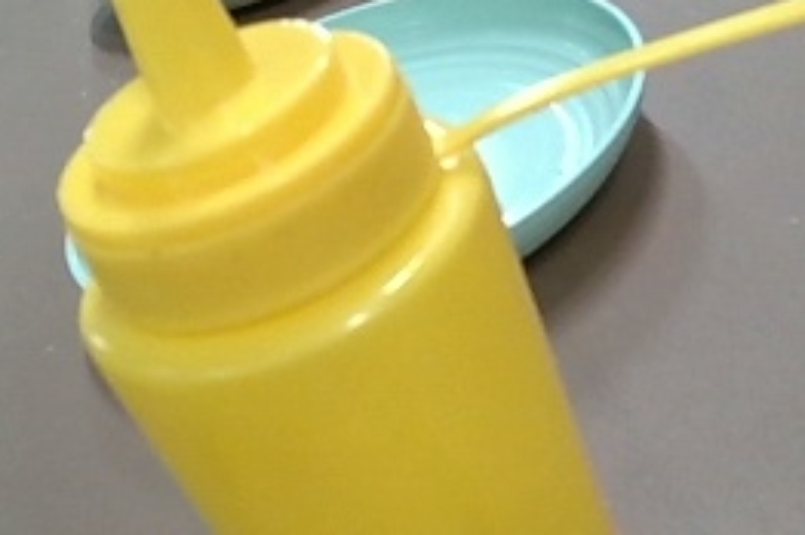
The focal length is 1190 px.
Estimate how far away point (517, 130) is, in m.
0.396
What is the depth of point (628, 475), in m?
0.271
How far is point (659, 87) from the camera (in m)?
0.405
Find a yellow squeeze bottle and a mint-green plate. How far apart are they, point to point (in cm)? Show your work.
Yellow squeeze bottle: at (311, 321), depth: about 10.9 cm
Mint-green plate: at (468, 44), depth: about 44.9 cm
Difference in the image plane: about 9.8 cm
Depth difference = 44.9 - 10.9 = 34.0 cm
Total distance = sqrt(difference in the image plane^2 + depth difference^2) = sqrt(9.8^2 + 34.0^2) = 35.4 cm
